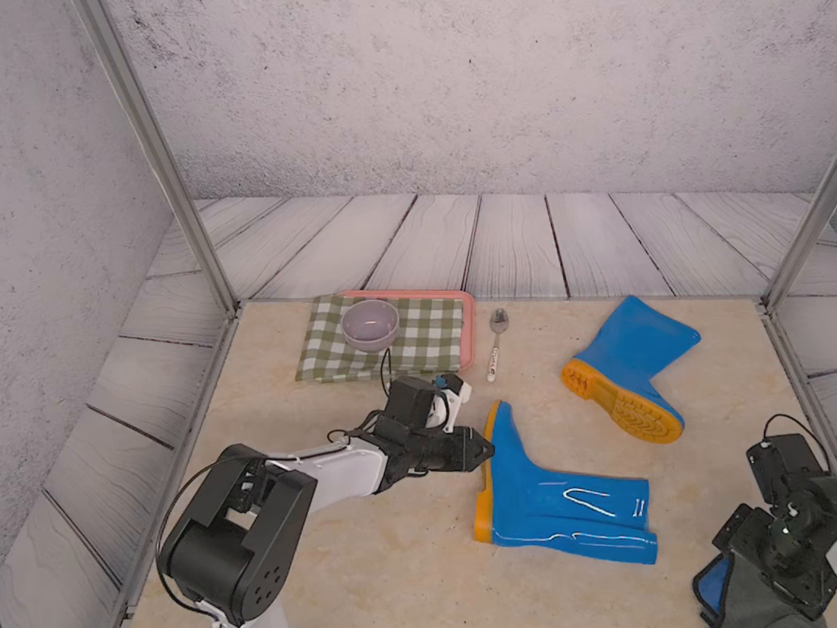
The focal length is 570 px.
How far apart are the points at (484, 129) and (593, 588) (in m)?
0.758
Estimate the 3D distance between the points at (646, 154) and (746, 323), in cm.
43.7
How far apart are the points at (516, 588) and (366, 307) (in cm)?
59.1
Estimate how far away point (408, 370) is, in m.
1.080
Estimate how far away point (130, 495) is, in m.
0.920
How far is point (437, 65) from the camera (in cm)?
90.2
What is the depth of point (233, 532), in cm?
50.1
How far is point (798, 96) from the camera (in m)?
0.936
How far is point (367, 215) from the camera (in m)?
1.111
